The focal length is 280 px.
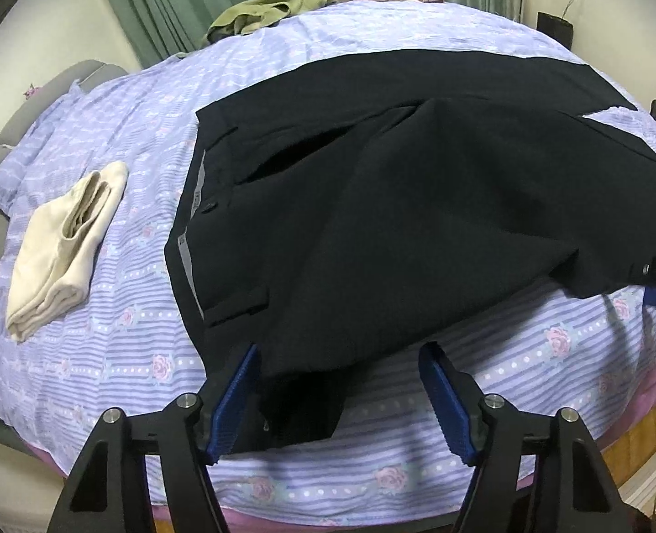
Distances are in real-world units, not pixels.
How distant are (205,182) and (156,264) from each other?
10.3 centimetres

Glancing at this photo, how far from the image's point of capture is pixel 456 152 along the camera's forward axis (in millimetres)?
169

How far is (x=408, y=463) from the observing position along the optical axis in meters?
0.129

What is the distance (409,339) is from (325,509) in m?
0.141

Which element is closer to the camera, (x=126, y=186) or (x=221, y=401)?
(x=221, y=401)

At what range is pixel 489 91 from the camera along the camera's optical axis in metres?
0.255

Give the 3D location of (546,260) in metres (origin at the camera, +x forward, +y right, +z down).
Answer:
(0.112, 0.111, -0.004)

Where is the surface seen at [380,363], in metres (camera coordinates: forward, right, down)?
(0.156, 0.030, 0.057)

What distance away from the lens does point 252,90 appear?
344 millimetres

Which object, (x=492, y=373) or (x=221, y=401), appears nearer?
(x=221, y=401)

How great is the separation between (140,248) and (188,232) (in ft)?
0.337

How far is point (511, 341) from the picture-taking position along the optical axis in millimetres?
142

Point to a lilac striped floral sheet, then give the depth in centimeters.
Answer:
(137, 329), 21.1 centimeters

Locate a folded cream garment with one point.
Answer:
(64,247)

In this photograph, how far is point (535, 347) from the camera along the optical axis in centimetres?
13.5

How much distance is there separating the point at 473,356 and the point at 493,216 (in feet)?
0.301

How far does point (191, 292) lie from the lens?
196 millimetres

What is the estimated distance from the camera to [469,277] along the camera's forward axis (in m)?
0.099

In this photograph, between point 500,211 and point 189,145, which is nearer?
point 500,211
